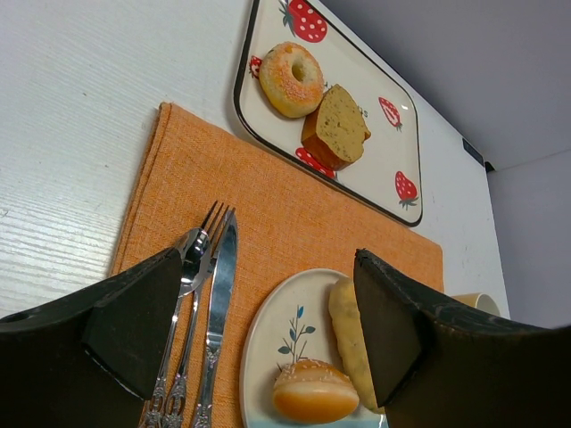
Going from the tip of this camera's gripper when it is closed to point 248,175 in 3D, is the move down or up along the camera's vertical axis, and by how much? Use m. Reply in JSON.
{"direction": "up", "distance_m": 0.058}

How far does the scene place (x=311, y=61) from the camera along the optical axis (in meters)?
0.422

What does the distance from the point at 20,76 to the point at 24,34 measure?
37 millimetres

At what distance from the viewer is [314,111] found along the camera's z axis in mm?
432

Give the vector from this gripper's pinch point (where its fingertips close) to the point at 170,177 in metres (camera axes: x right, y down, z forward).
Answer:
(-0.083, -0.049, 0.139)

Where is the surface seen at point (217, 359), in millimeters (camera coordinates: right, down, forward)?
(-50, 116, 283)

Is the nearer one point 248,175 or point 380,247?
point 248,175

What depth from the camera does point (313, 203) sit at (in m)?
0.397

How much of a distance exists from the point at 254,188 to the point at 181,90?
11.8 cm

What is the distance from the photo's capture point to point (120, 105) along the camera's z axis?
29.3cm

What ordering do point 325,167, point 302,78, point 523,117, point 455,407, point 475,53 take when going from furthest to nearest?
point 523,117
point 475,53
point 325,167
point 302,78
point 455,407

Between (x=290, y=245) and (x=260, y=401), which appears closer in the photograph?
(x=260, y=401)

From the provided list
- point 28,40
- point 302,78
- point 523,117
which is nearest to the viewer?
point 28,40

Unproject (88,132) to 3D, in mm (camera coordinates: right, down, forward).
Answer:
(-148, -66, 271)

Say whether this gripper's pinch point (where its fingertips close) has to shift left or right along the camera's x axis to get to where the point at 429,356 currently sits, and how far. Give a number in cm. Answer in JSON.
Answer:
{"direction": "right", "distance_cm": 3.8}

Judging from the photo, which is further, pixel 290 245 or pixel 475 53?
pixel 475 53

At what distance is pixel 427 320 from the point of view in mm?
76

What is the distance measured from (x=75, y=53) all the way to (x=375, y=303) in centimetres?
30.2

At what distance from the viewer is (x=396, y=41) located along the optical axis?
2.087 feet

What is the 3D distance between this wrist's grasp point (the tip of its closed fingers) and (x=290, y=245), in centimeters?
21.7

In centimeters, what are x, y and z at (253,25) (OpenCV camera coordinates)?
(-2.9, -22.6, 41.0)

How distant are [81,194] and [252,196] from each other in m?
0.149

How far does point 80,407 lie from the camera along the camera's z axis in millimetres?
75

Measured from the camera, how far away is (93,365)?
3.08 inches

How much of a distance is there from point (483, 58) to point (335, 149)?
42.5 cm

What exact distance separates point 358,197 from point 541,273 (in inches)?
22.61

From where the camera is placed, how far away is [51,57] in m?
0.267
